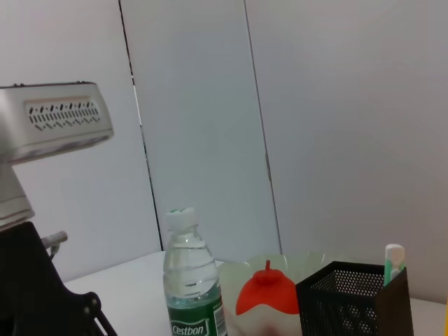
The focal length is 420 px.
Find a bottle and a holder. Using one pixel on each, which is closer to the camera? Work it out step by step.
Bottle: at (192, 288), depth ≈ 43.6 cm
Holder: at (344, 299), depth ≈ 34.1 cm
Comparison: 34.1 < 43.6
Answer: holder
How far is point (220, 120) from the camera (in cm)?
79.0
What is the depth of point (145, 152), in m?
1.018
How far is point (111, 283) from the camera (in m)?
0.836
